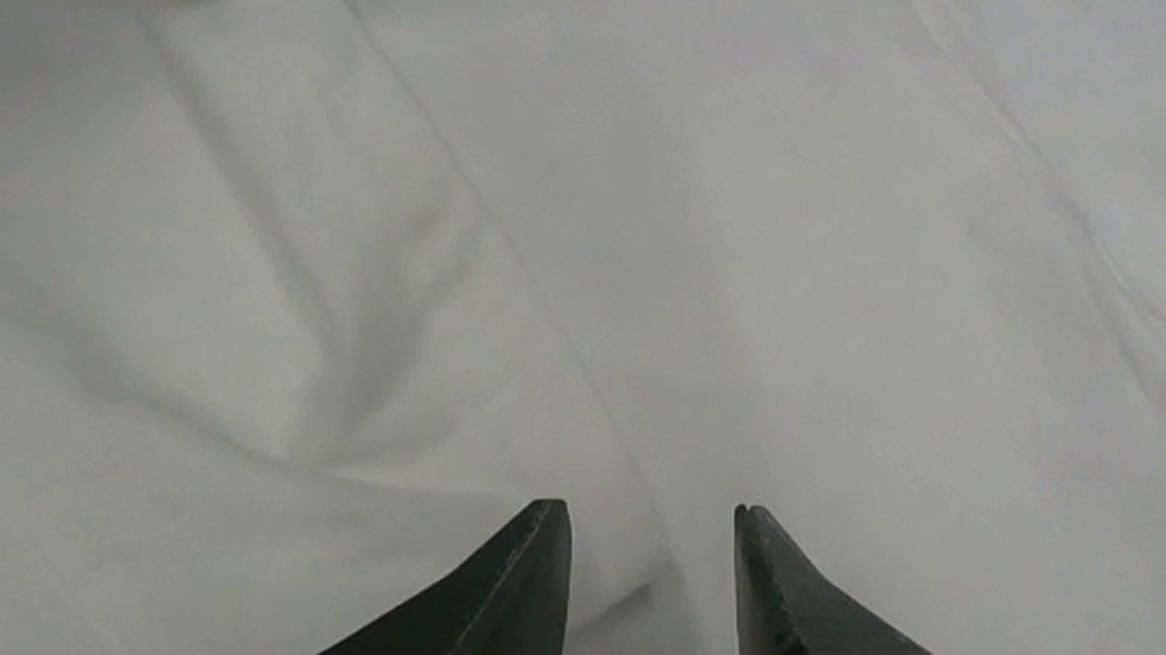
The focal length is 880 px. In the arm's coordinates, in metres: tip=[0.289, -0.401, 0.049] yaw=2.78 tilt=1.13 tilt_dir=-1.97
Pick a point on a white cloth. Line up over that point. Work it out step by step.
White cloth: pixel (265, 371)
Going straight down, the gripper lands at: (642, 544)
Error right in the picture: about -0.079 m
Error up in the picture: about 0.033 m
Picture right, in the arm's axes = (cos(yaw), sin(yaw)) = (cos(2.78), sin(2.78)) = (-0.935, 0.354)
Picture up, in the arm's axes = (-sin(yaw), cos(yaw)) = (-0.354, -0.935)
Move = error right * picture right + error up * picture up = -0.079 * (-0.935, 0.354) + 0.033 * (-0.354, -0.935) = (0.062, -0.059) m
New position = tip + move = (0.289, -0.401) + (0.062, -0.059) = (0.351, -0.460) m
Distance to move = sqrt(0.062^2 + (-0.059)^2) = 0.086 m
Lined up to begin with (within 0.02 m)? 0.086 >= 0.02, so no
